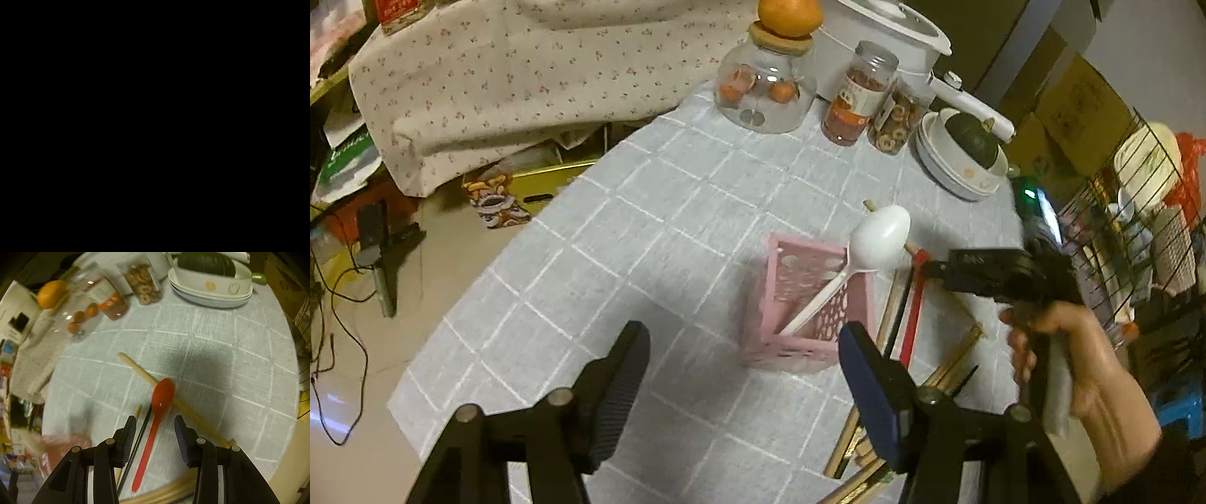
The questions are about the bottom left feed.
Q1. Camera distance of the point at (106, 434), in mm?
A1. 175 millimetres

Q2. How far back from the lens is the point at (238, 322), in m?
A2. 0.142 metres

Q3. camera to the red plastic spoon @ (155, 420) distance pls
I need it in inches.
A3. 6.1 inches

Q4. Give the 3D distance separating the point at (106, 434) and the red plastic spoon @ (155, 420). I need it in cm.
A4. 9.0 centimetres

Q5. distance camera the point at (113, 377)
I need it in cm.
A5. 19.2 centimetres

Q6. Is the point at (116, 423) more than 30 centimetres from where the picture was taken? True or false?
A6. False

